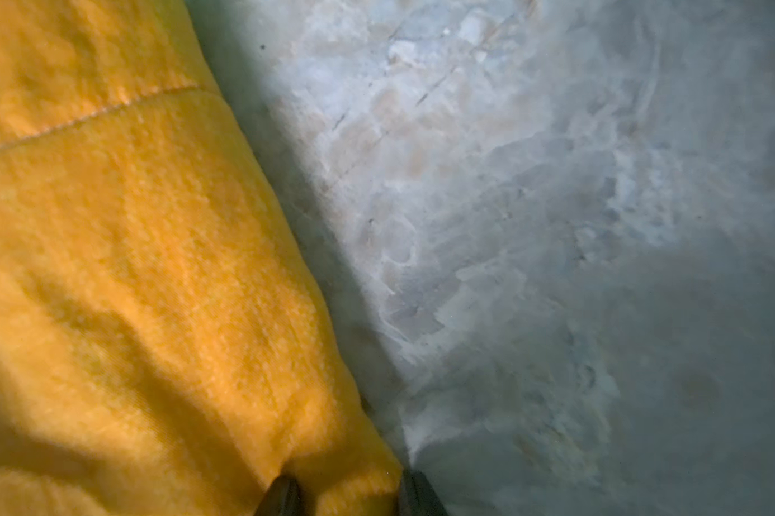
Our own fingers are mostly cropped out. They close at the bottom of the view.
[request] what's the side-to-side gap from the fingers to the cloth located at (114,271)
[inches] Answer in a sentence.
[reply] Laterally, the cloth located at (114,271) lies away from the gripper tips by 2 inches left.
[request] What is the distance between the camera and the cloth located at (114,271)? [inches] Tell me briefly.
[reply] The cloth located at (114,271) sits 3 inches from the camera.
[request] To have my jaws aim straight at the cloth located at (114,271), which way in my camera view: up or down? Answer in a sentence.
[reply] In the wrist camera image, pointing straight at the cloth located at (114,271) requires the gripper to move up.
